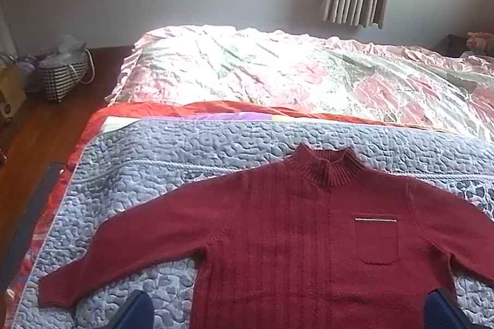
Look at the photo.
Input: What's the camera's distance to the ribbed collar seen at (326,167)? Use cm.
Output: approximately 70.6 cm
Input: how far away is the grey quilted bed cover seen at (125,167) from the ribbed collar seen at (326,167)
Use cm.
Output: approximately 44.4 cm
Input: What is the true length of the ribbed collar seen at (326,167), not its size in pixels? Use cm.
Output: approximately 17.0 cm
